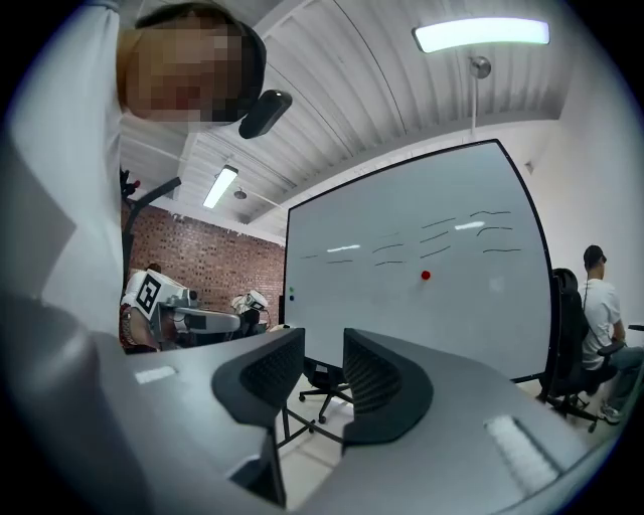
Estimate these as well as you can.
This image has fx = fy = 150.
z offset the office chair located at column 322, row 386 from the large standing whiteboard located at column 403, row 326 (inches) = 23.4
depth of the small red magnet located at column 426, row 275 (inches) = 18.1
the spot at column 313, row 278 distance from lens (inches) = 30.0
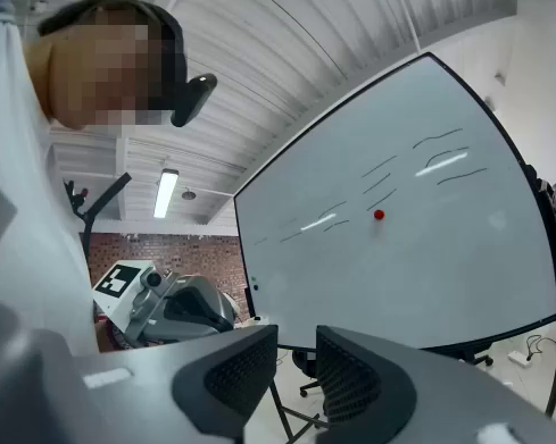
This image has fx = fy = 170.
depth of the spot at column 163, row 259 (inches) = 120.4
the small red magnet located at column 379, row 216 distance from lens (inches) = 18.1
